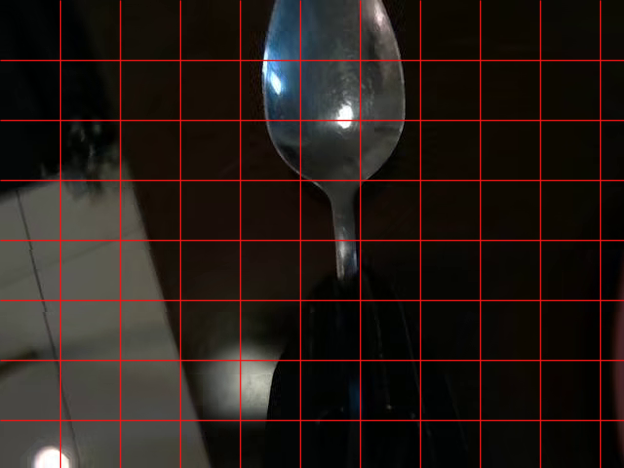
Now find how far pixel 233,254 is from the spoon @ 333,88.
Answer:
5.8 cm.
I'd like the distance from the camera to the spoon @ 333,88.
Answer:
11.0 cm.
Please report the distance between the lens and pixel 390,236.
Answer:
12.1 cm.
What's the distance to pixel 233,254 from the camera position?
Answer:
12.4 cm.
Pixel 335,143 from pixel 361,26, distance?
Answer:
3.3 cm.
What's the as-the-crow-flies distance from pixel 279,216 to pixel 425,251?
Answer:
4.7 cm.
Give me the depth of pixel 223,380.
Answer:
12.1 cm.
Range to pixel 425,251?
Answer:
12.3 cm.
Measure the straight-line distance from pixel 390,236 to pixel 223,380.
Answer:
6.7 cm.
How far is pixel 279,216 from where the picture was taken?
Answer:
12.3 cm.
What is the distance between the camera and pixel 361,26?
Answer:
11.0 cm.
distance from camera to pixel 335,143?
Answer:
11.1 cm.
